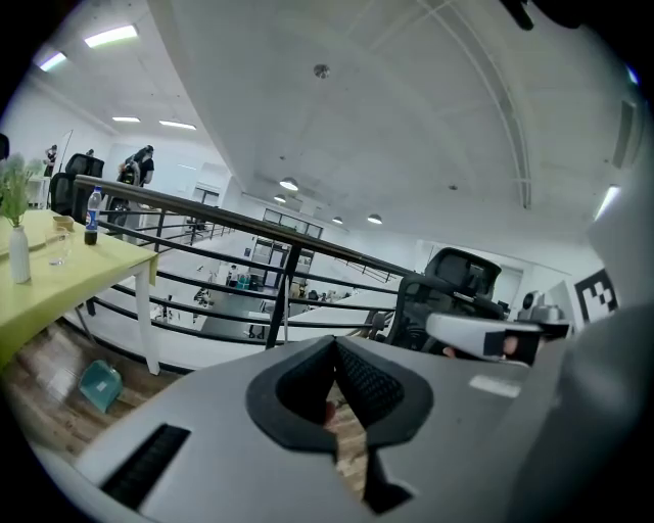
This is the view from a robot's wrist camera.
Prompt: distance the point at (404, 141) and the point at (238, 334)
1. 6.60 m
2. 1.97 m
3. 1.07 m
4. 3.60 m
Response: 1. 6.60 m

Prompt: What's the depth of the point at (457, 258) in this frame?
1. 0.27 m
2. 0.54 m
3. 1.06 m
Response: 2. 0.54 m

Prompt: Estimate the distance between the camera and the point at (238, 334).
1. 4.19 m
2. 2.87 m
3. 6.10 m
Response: 1. 4.19 m

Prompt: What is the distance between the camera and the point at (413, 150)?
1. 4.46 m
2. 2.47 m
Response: 2. 2.47 m

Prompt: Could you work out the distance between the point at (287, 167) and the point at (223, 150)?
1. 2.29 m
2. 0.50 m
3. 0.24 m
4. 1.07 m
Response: 1. 2.29 m

